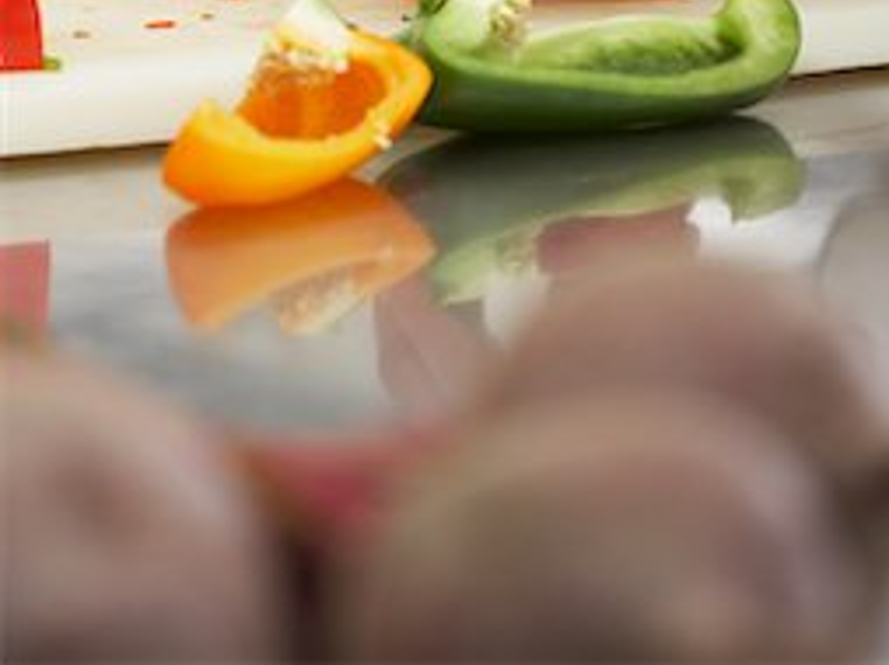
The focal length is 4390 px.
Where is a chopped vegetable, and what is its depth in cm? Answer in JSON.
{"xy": [593, 61], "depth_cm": 113.0}
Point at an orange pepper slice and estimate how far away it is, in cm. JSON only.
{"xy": [299, 124], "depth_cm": 109.3}
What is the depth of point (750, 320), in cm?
71.7
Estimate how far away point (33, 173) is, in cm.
113.4
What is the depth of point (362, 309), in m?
0.986
